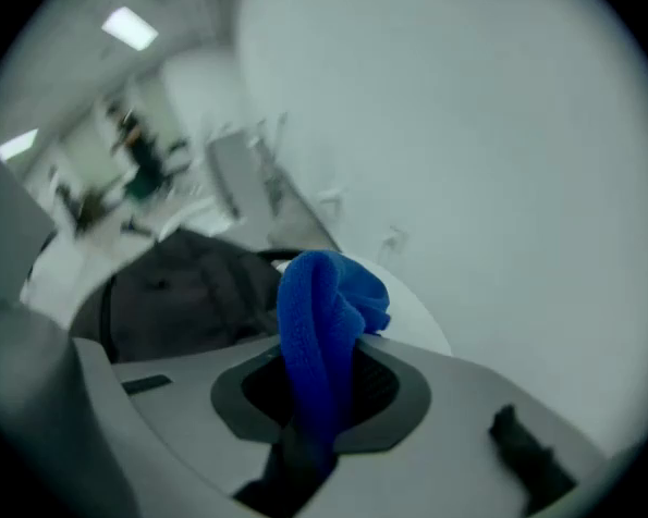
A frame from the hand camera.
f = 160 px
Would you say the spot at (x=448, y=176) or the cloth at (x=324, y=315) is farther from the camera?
spot at (x=448, y=176)
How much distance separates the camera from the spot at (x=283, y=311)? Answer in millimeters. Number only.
82
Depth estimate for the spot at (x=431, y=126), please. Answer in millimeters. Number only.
209
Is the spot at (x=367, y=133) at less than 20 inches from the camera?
Yep
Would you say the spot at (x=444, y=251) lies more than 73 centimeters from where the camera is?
Nope
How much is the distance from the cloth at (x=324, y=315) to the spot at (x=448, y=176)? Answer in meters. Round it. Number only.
0.32
